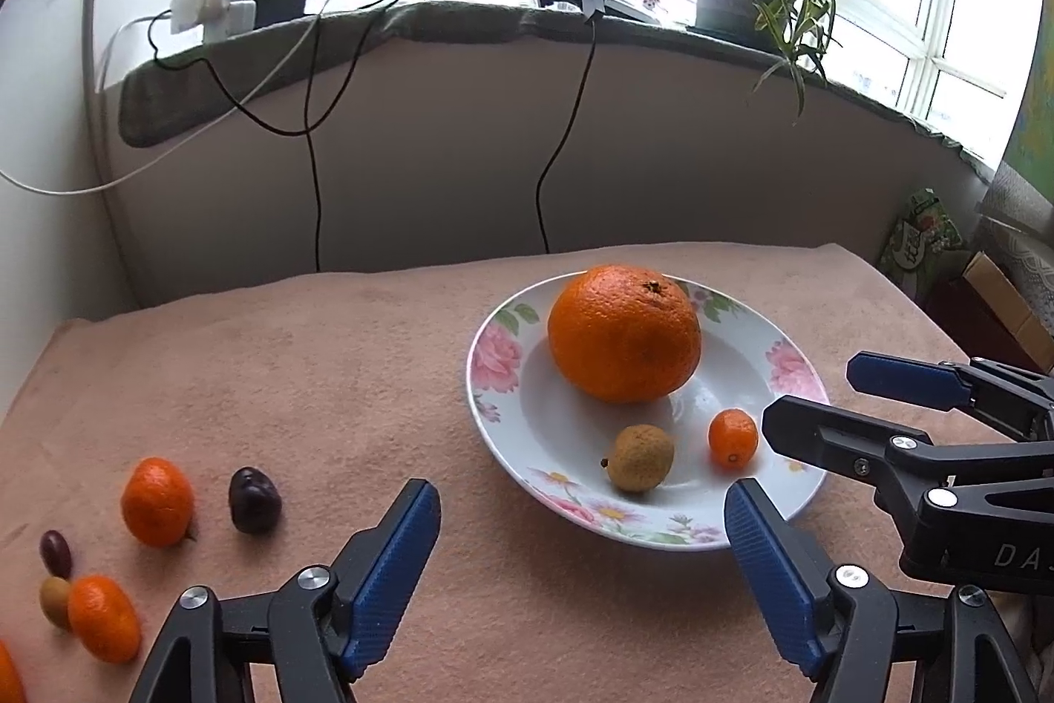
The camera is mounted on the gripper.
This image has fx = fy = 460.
Question: If motion from the large orange @ 626,341's position to the small dark fruit @ 255,505's position continued one more equal step, would it end up to the right or left of the small dark fruit @ 255,505?
A: left B: right
Answer: A: left

Question: If the small dark fruit @ 255,505 were laid flat and centered on top of the large orange @ 626,341, would it overhang the edges?
A: yes B: no
Answer: B: no

Question: In a top-to-bottom list of what's in the photo, would the small dark fruit @ 255,505 be placed after the large orange @ 626,341?
A: yes B: no
Answer: A: yes

Question: If you wanted to hide one of these under the other, which would go on top, the large orange @ 626,341 or the small dark fruit @ 255,505?
A: the small dark fruit B: the large orange
Answer: B: the large orange

Question: If you flipped this picture across its vertical axis, on which side of the small dark fruit @ 255,505 would the large orange @ 626,341 be: right or left?
A: right B: left
Answer: B: left

